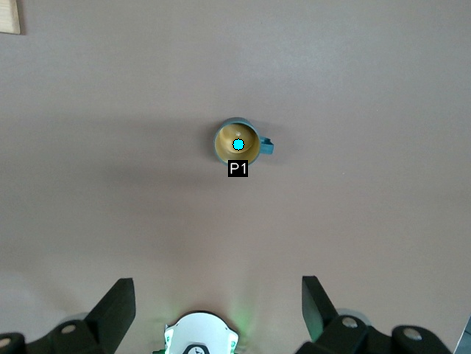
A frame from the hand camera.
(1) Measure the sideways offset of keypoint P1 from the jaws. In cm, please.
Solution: 1.6 right
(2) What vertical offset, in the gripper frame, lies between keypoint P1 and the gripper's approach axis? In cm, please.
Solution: 8.0 up
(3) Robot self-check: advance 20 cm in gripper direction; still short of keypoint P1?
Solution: Yes
